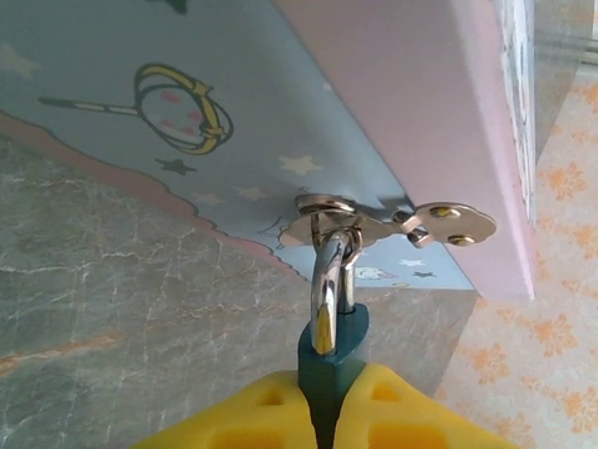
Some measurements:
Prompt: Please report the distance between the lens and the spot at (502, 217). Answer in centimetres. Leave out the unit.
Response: 7.5

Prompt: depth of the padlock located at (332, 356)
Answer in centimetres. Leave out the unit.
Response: 7.7

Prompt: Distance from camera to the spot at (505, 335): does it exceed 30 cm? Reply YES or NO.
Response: YES

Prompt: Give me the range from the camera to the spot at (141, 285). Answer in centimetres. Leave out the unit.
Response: 17.8

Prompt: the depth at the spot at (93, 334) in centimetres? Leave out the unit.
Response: 16.9

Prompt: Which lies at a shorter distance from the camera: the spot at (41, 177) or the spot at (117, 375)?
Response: spot at (41, 177)

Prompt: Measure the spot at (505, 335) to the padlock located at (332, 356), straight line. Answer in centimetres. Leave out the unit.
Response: 67.6

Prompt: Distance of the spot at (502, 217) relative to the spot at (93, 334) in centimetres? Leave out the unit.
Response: 14.3

